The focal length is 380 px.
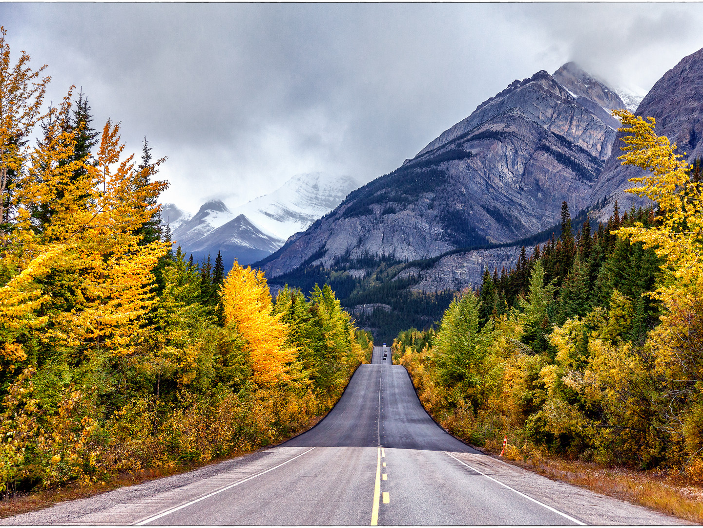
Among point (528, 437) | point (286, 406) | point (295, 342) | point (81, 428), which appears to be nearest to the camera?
point (81, 428)

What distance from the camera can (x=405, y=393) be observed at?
61.1 metres

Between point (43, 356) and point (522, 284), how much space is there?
7598cm

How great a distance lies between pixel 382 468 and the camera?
54.9 ft

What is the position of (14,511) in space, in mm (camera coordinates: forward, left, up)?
(9595, 8201, -6031)

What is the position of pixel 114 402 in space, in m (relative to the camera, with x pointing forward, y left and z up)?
(18.89, 11.45, -6.69)

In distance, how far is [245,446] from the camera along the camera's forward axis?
77.9 ft

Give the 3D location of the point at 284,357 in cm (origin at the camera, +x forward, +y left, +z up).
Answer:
(3200, 552, -781)

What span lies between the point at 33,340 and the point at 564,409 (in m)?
23.3

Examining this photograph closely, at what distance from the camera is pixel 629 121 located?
11.2 meters

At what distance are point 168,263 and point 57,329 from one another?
45.9 ft

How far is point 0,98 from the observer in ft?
42.2

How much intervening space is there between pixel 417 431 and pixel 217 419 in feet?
68.3

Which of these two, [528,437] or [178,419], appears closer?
[178,419]

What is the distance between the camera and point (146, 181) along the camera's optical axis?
1906 centimetres

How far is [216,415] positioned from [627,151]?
22445mm

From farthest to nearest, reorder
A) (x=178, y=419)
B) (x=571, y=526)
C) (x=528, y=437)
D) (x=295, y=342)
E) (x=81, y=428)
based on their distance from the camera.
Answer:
1. (x=295, y=342)
2. (x=528, y=437)
3. (x=178, y=419)
4. (x=81, y=428)
5. (x=571, y=526)

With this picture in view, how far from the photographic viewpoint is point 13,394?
10.8 metres

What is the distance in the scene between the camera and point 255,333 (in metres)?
29.3

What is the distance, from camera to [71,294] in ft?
53.3

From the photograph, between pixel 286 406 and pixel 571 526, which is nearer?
pixel 571 526

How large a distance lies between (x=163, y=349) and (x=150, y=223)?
10987 mm

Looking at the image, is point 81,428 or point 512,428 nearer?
point 81,428
